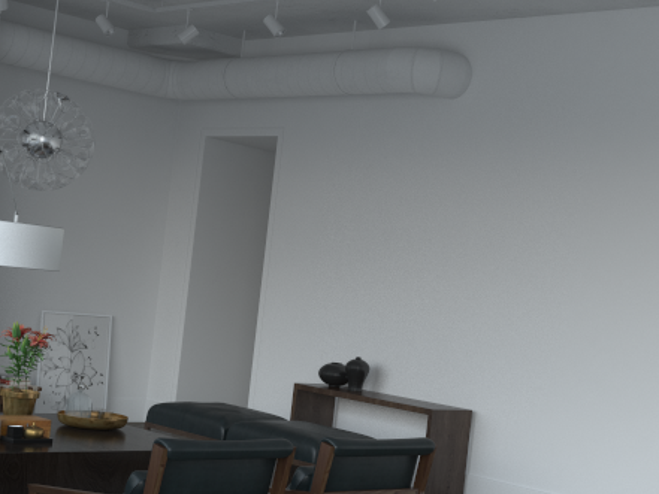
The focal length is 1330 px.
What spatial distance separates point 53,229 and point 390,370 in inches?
142

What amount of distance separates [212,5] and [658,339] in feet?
12.5

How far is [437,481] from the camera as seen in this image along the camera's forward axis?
841 cm

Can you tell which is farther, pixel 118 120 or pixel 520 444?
pixel 118 120

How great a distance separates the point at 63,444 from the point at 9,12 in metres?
4.71

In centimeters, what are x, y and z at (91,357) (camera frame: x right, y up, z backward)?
(-191, -90, -1096)

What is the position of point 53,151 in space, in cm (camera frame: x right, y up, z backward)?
(-144, 50, -715)

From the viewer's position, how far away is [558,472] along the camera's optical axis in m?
8.09

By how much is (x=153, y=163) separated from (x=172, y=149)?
8.9 inches

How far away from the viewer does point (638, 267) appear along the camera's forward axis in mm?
7791

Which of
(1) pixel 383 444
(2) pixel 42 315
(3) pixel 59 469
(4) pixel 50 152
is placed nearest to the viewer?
(1) pixel 383 444

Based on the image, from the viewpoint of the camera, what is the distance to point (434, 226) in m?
9.10

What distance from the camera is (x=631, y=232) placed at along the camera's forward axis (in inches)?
309

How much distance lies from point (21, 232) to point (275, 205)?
438 centimetres

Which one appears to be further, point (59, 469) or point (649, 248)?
point (649, 248)

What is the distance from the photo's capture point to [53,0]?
1021 centimetres

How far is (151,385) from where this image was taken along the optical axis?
1137 centimetres

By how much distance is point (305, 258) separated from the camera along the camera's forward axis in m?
10.1

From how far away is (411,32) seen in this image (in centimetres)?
945

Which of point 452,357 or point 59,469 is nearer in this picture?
point 59,469

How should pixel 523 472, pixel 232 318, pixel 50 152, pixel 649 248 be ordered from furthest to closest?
pixel 232 318
pixel 523 472
pixel 649 248
pixel 50 152

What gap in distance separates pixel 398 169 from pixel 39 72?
308 cm

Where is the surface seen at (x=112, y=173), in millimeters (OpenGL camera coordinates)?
(-1758, 596, -11072)
